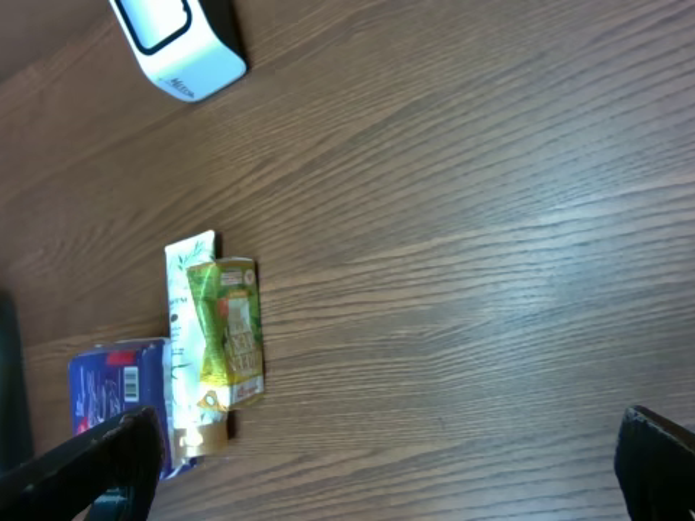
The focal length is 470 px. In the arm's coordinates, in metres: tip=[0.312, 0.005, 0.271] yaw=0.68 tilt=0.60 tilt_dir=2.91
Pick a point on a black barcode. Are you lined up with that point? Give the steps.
Black barcode: at (132, 378)
Going straight down, the gripper lands at: (532, 316)
Gap right in the picture: about -0.363 m
Gap up in the picture: about -0.073 m
Picture right, in the arm's axes = (cos(yaw), sin(yaw)) = (cos(0.68), sin(0.68)) = (0.778, 0.629)
Picture up, in the arm's axes = (-sin(yaw), cos(yaw)) = (-0.629, 0.778)
Move = gap right * picture right + gap up * picture up = -0.363 * (0.778, 0.629) + (-0.073) * (-0.629, 0.778) = (-0.236, -0.285) m
New position = tip + move = (0.312, 0.005) + (-0.236, -0.285) = (0.076, -0.280) m
Distance to move = sqrt((-0.236)^2 + (-0.285)^2) = 0.370 m
Lined up (within 0.02 m)? 0.370 >= 0.02, so no
